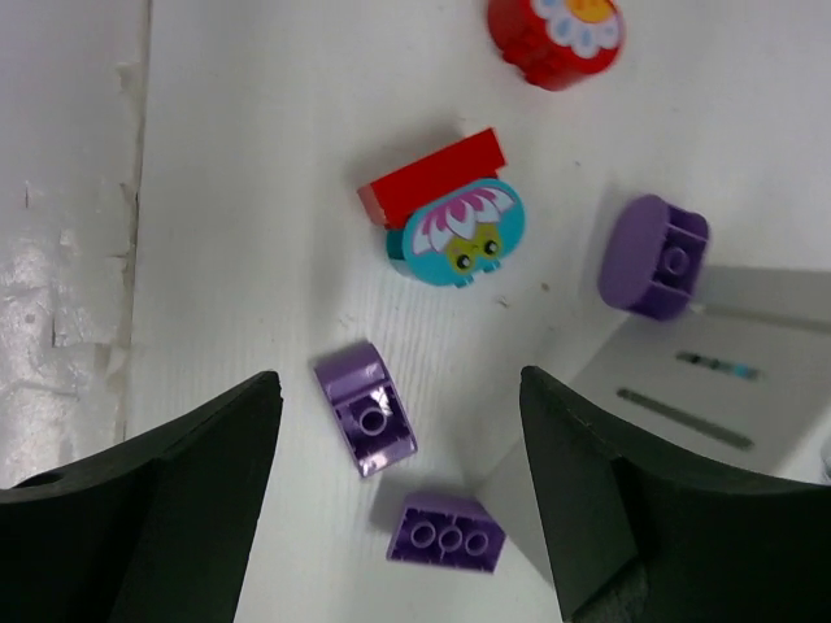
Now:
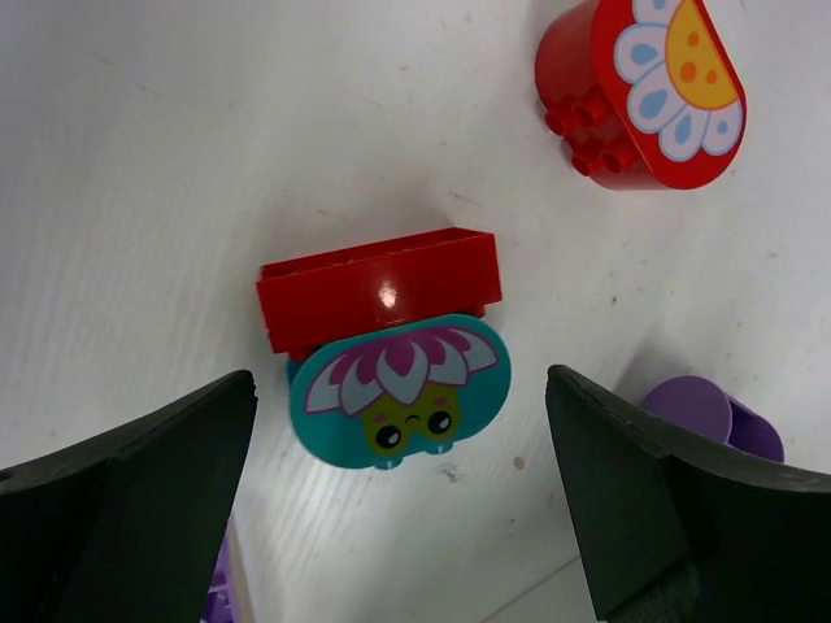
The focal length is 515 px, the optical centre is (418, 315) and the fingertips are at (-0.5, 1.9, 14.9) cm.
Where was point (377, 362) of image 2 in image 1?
[445, 216]
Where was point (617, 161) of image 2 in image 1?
[552, 68]
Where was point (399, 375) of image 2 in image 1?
[460, 222]
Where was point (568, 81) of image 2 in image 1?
[509, 28]
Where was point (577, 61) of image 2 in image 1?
[512, 15]
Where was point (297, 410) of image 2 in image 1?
[409, 255]
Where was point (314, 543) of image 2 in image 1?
[429, 366]
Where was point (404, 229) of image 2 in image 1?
[437, 145]
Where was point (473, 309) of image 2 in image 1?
[492, 174]
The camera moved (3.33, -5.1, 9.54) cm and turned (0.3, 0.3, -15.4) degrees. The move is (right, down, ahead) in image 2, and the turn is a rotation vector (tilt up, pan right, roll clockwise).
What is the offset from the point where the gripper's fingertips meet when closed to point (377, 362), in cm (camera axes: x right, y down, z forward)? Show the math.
In image 1: (445, 216)
Lens distortion: small
With the camera's turn undone = (445, 216) rotated by (-0.3, -0.3, 15.4) degrees = (467, 229)
Disparity in y = 229 - 362 = -133 px
Pixels from centre = 229 - 315 = -86 px
Depth = (focal length * move down - pixels from centre * move ahead) / disparity = (515 * (-5.1) - (-86) * 9.54) / (-133) = (-2626.5 - (-820.44)) / (-133) = -1806.06 / (-133) = 13.6 cm
Right of the camera = (x - centre x) * depth / focal length = (377 - 418) * 13.6 / 515 = -1.1 cm
Down from the camera = (y - centre y) * depth / focal length = (362 - 315) * 13.6 / 515 = 1.2 cm
From the fingertips = (right, down, depth) - fingertips = (-1.1, 1.2, 13.6) - (-0.5, 1.9, 14.9) = (-0.6, -0.7, -1.3) cm
Would closing now pinch that exact spot? maybe
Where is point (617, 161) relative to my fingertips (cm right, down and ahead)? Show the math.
In image 1: (552, 68)
Lens distortion: small
With the camera's turn undone = (552, 68) rotated by (-0.3, -0.3, 15.4) degrees = (609, 116)
Disparity in y = 116 - 161 = -45 px
Pixels from centre = 116 - 315 = -199 px
Depth = (focal length * move down - pixels from centre * move ahead) / disparity = (515 * (-5.1) - (-199) * 9.54) / (-45) = (-2626.5 - (-1898.46)) / (-45) = -728.04 / (-45) = 16.2 cm
Right of the camera = (x - centre x) * depth / focal length = (617 - 418) * 16.2 / 515 = 6.3 cm
Down from the camera = (y - centre y) * depth / focal length = (161 - 315) * 16.2 / 515 = -4.8 cm
From the fingertips = (right, down, depth) - fingertips = (6.3, -4.8, 16.2) - (-0.5, 1.9, 14.9) = (6.8, -6.7, 1.3) cm
Would closing now pinch that exact spot? no
